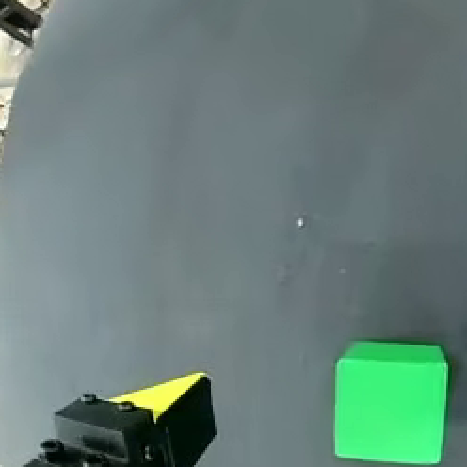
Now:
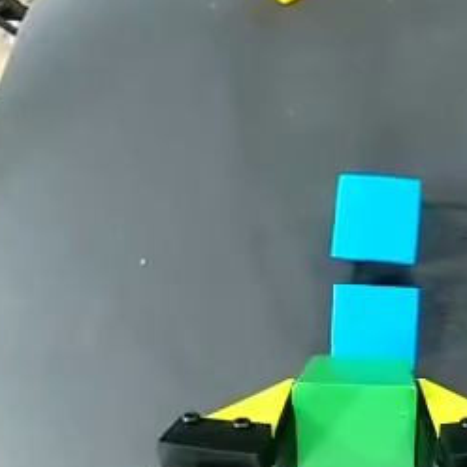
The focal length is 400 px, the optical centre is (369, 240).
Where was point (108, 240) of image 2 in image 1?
[236, 198]
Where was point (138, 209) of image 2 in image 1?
[287, 153]
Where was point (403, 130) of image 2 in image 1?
out of view
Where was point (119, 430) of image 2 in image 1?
[256, 466]
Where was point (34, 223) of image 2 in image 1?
[102, 191]
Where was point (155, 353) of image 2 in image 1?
[326, 350]
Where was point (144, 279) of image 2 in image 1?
[304, 247]
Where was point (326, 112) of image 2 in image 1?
out of view
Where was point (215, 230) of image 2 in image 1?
[418, 172]
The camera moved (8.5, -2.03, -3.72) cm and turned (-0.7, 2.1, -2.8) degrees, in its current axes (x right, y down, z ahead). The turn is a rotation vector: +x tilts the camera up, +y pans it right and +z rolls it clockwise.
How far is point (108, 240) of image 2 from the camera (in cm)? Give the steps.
Match in image 1: (236, 198)
Lens distortion: too large to triangulate
Depth by eye ≈ 18.2 cm
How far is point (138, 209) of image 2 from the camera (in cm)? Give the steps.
Match in image 1: (287, 153)
Lens distortion: too large to triangulate
Depth by eye ≈ 18.1 cm
